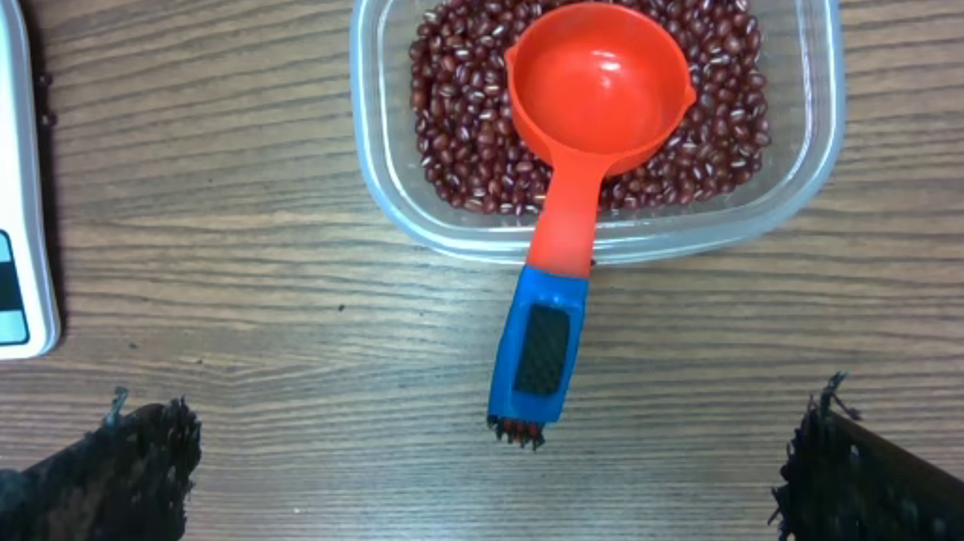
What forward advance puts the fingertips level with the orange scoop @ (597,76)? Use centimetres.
16.1
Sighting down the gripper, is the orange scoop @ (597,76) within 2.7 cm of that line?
no
